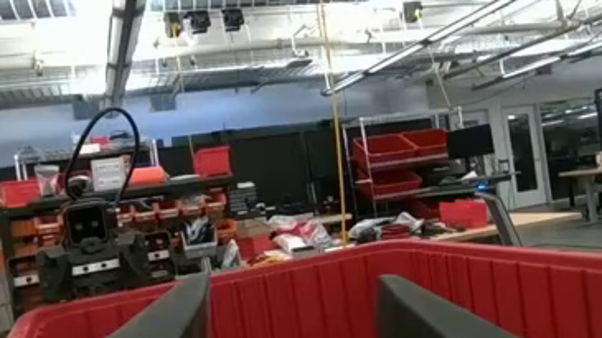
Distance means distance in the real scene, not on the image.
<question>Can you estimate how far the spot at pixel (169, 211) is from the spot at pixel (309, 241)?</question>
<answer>0.79 metres.</answer>
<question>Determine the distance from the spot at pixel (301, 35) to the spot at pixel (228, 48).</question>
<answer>0.72 metres.</answer>
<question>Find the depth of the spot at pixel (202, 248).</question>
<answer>2.35 metres.</answer>
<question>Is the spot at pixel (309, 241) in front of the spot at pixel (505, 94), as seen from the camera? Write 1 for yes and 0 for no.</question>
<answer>1</answer>
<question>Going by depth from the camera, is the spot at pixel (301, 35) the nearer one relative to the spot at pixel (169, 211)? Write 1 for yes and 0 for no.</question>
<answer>0</answer>
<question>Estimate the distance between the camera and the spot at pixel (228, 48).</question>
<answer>5.24 metres.</answer>
